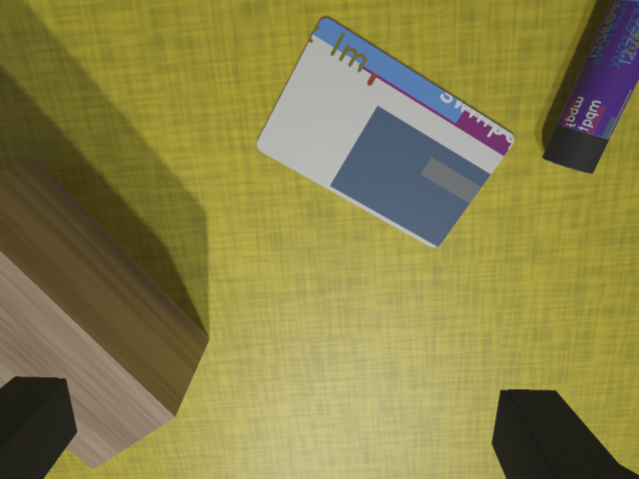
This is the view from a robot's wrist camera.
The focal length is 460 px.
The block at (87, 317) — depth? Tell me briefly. From where the picture was taken, the block at (87, 317) is about 0.158 meters away.
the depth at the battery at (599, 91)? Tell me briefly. The battery at (599, 91) sits 0.155 meters from the camera.
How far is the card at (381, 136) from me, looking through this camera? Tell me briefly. The camera is separated from the card at (381, 136) by 0.178 meters.
